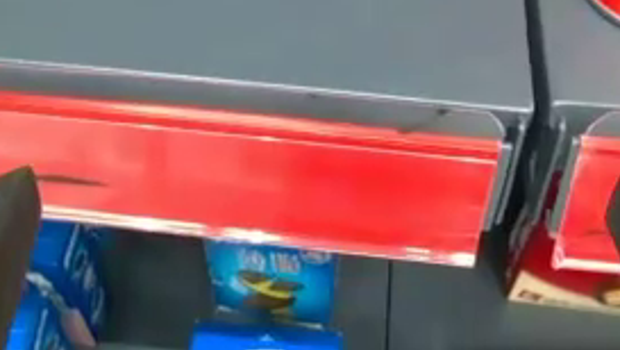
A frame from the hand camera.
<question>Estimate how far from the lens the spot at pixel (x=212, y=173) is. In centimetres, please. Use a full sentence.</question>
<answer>The distance between the lens and the spot at pixel (x=212, y=173) is 21.2 cm.</answer>
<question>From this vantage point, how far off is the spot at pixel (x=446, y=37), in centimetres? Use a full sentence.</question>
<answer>The camera sees the spot at pixel (x=446, y=37) at a depth of 22.0 cm.</answer>
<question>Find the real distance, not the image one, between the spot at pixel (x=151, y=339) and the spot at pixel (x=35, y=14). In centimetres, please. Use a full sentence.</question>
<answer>The direct distance between the spot at pixel (x=151, y=339) and the spot at pixel (x=35, y=14) works out to 35.7 cm.</answer>
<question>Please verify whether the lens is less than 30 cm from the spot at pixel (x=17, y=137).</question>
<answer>yes</answer>
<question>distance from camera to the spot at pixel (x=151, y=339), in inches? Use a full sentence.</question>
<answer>Relative to the camera, the spot at pixel (x=151, y=339) sits at a depth of 21.0 in.</answer>
